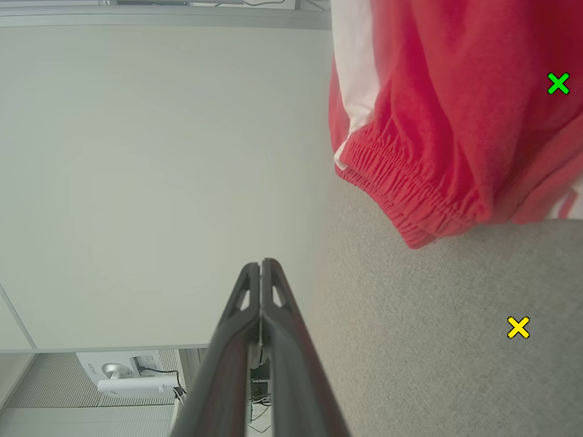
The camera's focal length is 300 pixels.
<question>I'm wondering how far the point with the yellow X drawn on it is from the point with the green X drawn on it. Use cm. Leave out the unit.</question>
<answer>10.5</answer>
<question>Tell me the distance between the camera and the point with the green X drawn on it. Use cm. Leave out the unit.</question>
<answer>10.7</answer>
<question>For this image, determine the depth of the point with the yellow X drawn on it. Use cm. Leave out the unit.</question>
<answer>14.8</answer>
